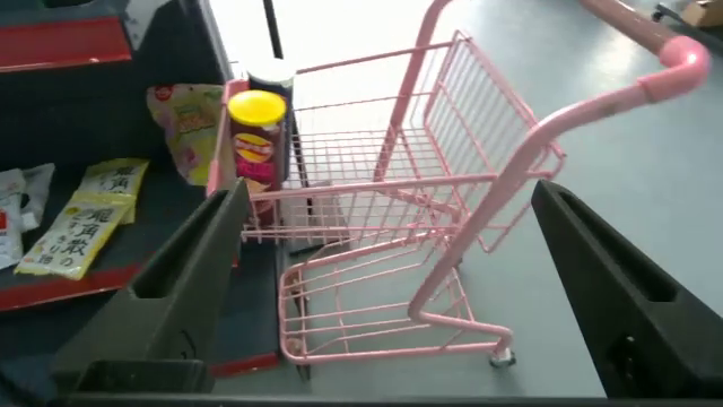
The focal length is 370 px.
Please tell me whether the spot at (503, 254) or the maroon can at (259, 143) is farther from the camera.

spot at (503, 254)

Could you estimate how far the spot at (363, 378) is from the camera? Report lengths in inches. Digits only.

39.9

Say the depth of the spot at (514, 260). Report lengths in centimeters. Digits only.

125.1

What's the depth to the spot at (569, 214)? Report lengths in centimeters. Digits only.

9.8

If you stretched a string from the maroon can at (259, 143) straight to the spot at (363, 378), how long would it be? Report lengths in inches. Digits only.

31.0

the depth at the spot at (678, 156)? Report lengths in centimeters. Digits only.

159.7

